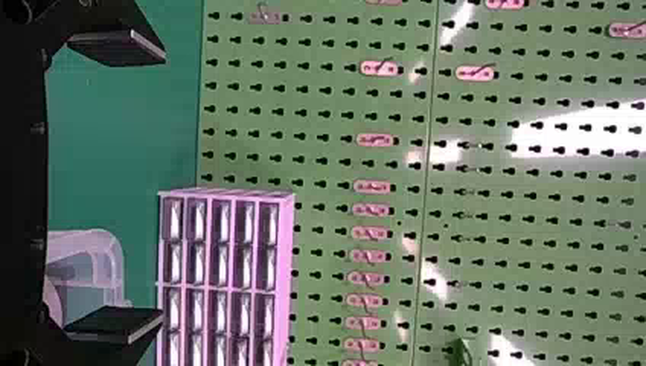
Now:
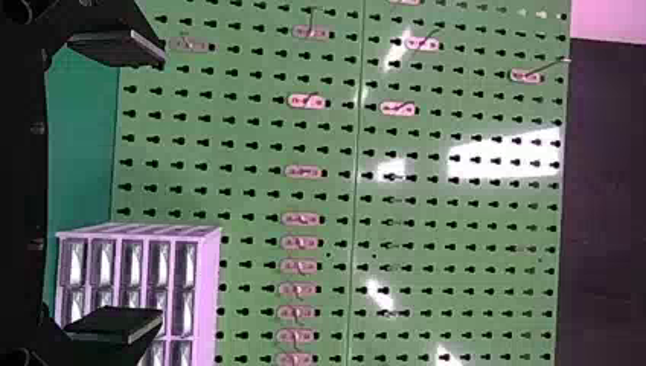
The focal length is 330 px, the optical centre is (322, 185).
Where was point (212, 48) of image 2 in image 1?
[286, 18]
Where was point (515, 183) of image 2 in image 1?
[609, 152]
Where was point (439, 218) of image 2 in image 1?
[517, 189]
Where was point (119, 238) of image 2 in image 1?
[210, 198]
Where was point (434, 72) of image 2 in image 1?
[517, 32]
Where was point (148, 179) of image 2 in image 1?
[228, 147]
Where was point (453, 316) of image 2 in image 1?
[530, 292]
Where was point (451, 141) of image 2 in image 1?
[534, 106]
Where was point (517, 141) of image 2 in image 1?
[613, 105]
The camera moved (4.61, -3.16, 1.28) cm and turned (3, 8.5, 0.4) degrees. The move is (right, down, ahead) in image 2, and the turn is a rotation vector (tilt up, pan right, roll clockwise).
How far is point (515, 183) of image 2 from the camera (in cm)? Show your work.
In image 1: (609, 152)
Lens distortion: small
With the camera's turn undone = (609, 152) rotated by (-3, -8.5, -0.4) degrees = (531, 170)
Parallax in x = 531 − 515 = 16 px
Pixels from centre = 531 − 322 = 209 px
Depth = (focal length × move right − pixels from centre × move ahead) ÷ parallax = (330 × 4.61 − 209 × 1.28) ÷ 16 = (1521.3 − 267.52) ÷ 16 = 1253.78 ÷ 16 = 78.4 cm
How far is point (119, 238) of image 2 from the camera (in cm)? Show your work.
In image 1: (210, 198)
Lens distortion: small
With the camera's turn undone = (210, 198) rotated by (-3, -8.5, -0.4) degrees = (152, 218)
Parallax in x = 152 − 119 = 33 px
Pixels from centre = 152 − 322 = -170 px
Depth = (focal length × move right − pixels from centre × move ahead) ÷ parallax = (330 × 4.61 − (-170) × 1.28) ÷ 33 = (1521.3 − (-217.6)) ÷ 33 = 1738.9 ÷ 33 = 52.7 cm
